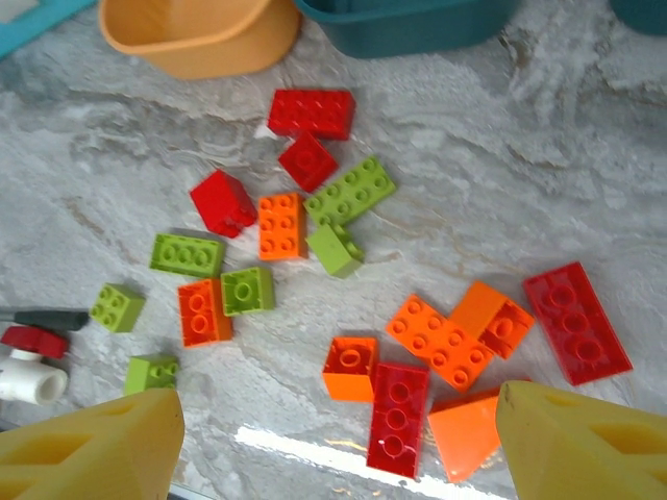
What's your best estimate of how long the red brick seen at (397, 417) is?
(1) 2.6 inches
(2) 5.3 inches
1
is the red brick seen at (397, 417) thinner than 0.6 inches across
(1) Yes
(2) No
2
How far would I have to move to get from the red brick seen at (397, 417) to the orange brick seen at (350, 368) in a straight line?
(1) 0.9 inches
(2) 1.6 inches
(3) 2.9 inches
2
